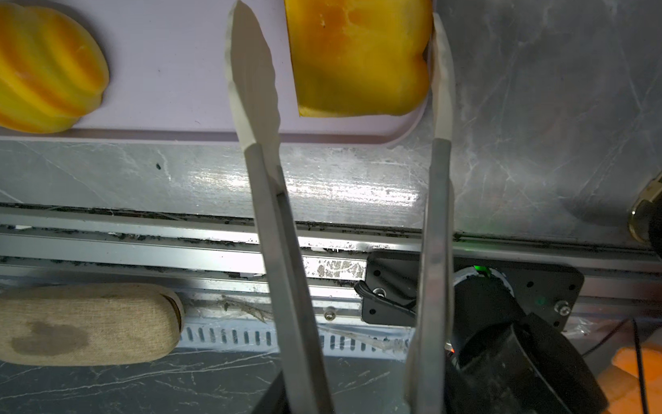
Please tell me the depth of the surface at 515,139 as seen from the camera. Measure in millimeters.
192 millimeters
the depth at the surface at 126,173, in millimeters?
240 millimeters
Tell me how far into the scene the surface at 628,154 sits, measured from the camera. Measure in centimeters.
18.4 centimeters
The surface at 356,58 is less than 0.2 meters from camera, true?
Yes
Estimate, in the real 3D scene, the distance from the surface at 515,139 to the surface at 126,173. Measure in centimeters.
30.7 centimeters
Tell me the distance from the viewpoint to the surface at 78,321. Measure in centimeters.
24.2 centimeters
